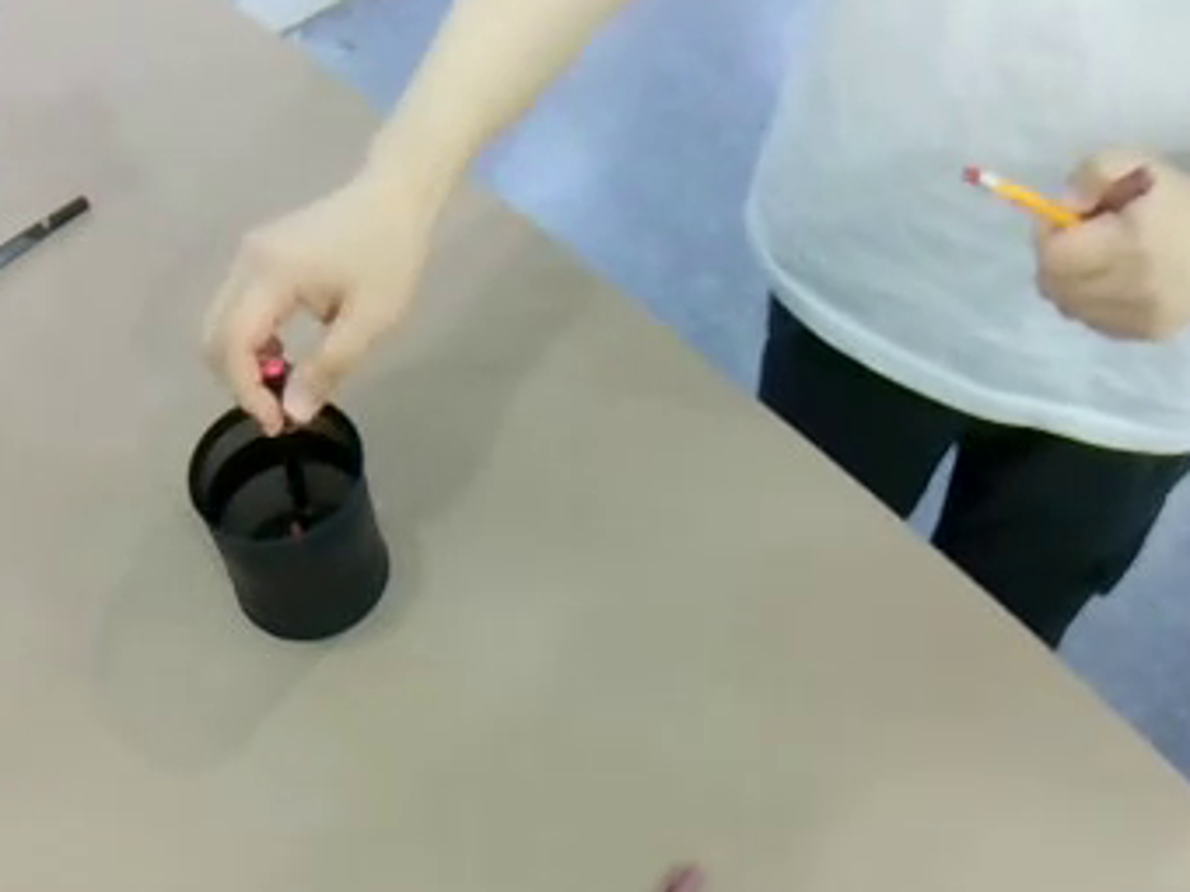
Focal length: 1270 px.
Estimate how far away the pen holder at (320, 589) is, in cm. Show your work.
Real size ≈ 7.1 cm
Edge pixels: (216, 540), (369, 503)
Apparent size = sqrt((369 - 216)^2 + (540 - 503)^2) = 157 px
Distance = focal length * real size / apparent size = 1270 * 7.1 / 157 = 57.4 cm
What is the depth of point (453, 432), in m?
0.691
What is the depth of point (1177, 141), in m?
0.543
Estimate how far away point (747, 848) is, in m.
0.577
